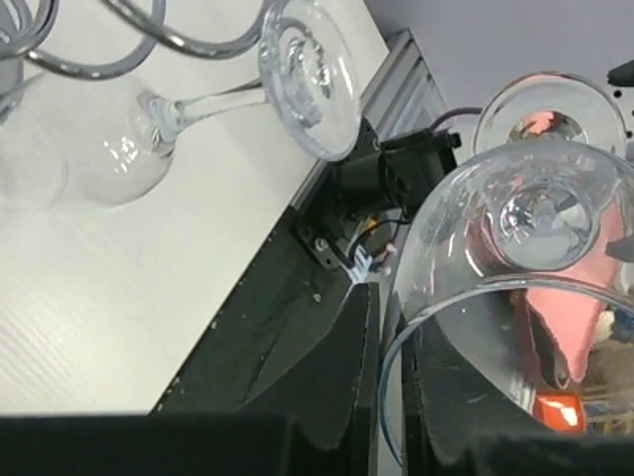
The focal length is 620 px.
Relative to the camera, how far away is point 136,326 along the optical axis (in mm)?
451

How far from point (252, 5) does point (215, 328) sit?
1.025ft

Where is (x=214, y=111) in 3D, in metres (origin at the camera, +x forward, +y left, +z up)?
(0.289, 0.046, 0.058)

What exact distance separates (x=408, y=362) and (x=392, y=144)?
19.88 inches

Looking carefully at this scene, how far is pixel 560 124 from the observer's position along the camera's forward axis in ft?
1.082

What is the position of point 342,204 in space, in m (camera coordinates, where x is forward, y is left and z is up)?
(0.639, -0.027, 0.034)

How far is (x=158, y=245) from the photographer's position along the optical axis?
476 mm

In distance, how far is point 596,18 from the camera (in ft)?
2.380

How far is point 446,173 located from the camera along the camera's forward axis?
0.555 metres

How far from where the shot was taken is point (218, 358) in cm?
49.9

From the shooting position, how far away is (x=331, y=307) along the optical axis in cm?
61.7

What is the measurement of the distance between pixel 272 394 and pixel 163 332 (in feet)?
1.297

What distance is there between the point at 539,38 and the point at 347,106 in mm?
607

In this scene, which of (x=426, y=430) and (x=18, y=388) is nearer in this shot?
(x=426, y=430)

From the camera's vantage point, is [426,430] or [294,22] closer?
[426,430]

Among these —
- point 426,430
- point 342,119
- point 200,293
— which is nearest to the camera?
point 426,430

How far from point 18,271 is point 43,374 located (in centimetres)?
6.4

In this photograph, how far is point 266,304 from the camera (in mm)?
550

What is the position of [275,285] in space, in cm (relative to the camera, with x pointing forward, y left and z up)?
(56.3, 3.5, -4.2)

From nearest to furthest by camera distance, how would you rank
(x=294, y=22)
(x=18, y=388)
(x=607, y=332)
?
(x=607, y=332) < (x=294, y=22) < (x=18, y=388)

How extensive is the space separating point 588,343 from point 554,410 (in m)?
0.017

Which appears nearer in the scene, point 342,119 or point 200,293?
point 342,119

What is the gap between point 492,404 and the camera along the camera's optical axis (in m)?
0.080
